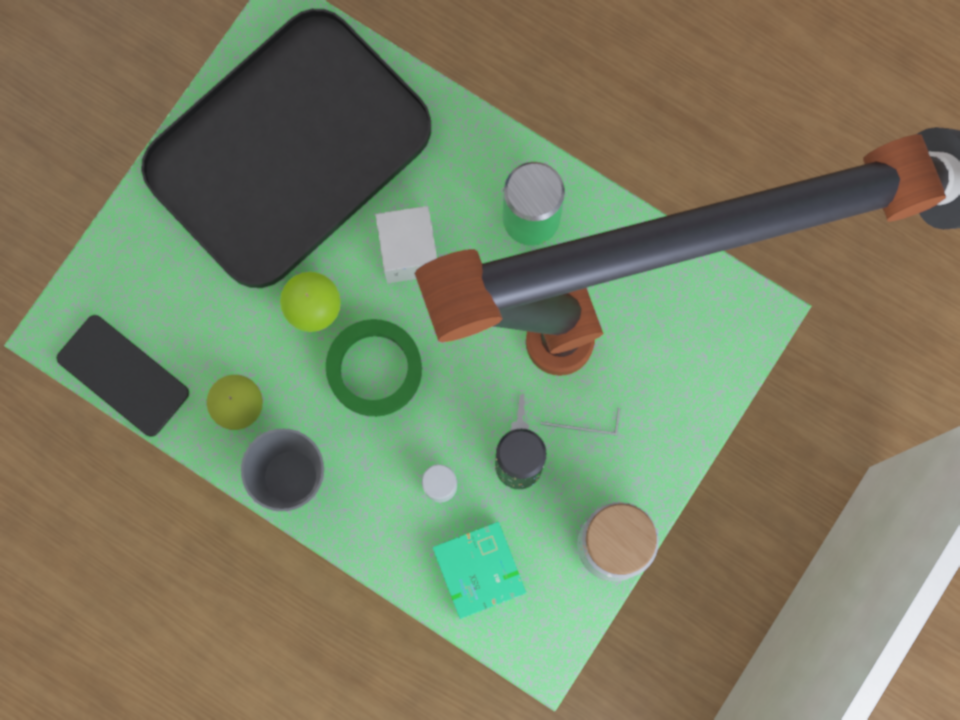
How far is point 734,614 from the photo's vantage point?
2471mm

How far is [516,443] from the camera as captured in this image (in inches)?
68.99

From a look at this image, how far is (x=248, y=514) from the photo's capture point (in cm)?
249.6

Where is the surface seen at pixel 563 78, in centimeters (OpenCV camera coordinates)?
(12.9, -43.6, 260.7)

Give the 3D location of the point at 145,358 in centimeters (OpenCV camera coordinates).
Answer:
(-37.6, -0.2, 189.6)

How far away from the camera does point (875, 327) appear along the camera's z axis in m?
2.541

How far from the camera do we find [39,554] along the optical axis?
248.7cm

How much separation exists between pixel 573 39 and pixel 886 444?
78.3 cm

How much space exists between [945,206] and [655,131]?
37.32 inches

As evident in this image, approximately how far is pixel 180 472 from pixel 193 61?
2.098 ft

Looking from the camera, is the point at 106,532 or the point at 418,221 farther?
the point at 106,532

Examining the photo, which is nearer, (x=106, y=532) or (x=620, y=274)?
(x=620, y=274)

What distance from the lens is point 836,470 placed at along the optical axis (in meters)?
2.506

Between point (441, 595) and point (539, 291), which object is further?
point (441, 595)

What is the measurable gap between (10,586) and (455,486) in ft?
3.108

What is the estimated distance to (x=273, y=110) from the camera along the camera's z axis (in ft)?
6.394

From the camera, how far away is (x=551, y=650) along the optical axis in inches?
72.80
